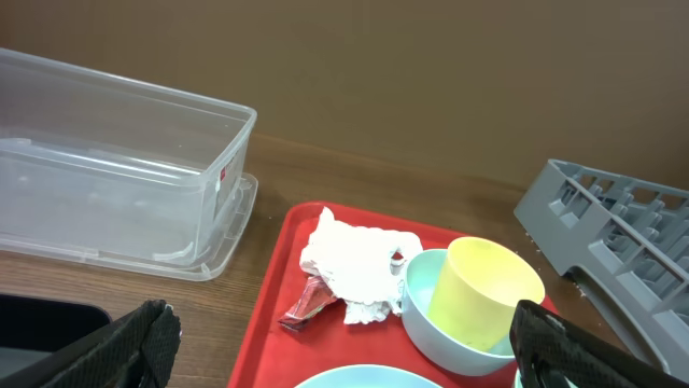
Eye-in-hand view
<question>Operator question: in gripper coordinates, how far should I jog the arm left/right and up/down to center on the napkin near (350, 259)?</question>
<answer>right: 0.5cm, then down: 12.6cm</answer>
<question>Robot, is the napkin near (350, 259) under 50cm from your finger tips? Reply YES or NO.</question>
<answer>YES</answer>
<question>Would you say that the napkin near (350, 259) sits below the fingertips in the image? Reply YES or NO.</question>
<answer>NO</answer>
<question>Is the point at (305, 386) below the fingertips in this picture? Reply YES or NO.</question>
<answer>YES</answer>
